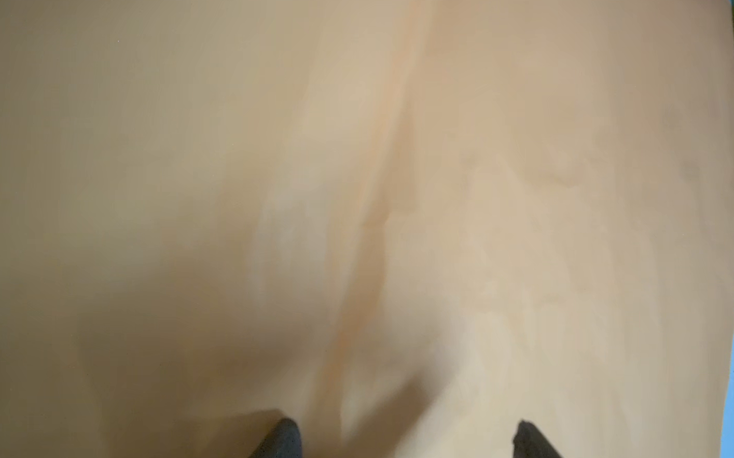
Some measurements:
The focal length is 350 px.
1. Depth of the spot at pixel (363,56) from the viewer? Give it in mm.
110 mm.
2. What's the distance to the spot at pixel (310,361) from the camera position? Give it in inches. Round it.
4 in.
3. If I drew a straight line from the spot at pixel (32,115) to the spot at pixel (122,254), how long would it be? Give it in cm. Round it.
3 cm.
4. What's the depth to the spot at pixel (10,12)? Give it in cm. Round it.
8 cm.
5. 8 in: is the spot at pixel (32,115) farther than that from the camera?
No.
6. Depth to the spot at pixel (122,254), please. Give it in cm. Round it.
9 cm.
